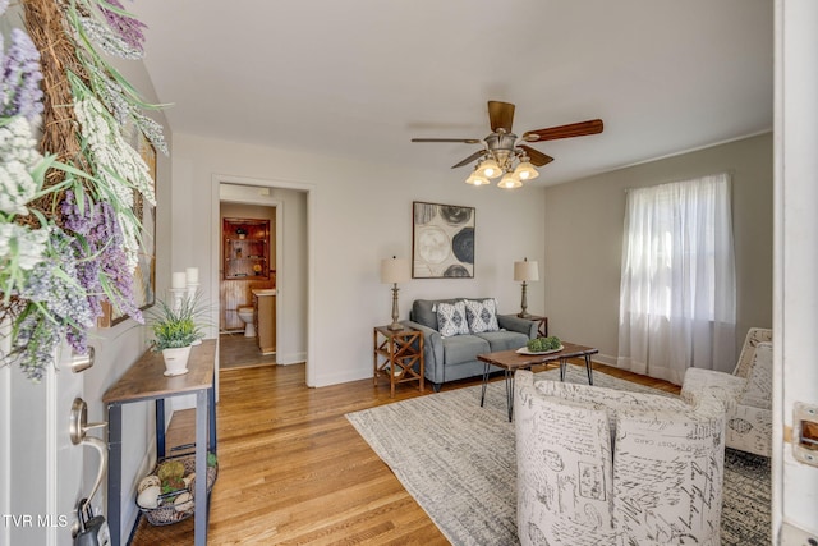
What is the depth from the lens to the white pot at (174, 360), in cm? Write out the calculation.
Edges: (176, 347), (176, 376)
True size across the line of sight ≈ 14.3 cm
Apparent size = 376 - 347 = 29 px
Focal length ≈ 340 px
Distance = focal length × true size / apparent size = 340 × 14.3 / 29 = 167.7 cm
